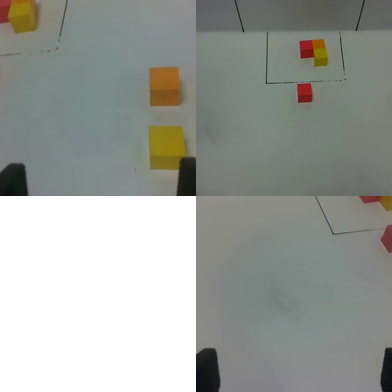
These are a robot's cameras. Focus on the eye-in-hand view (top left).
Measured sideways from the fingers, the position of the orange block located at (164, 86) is 11 cm to the right.
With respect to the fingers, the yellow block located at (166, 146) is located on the right.
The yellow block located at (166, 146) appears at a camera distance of 35 cm.
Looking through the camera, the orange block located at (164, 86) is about 41 cm away.
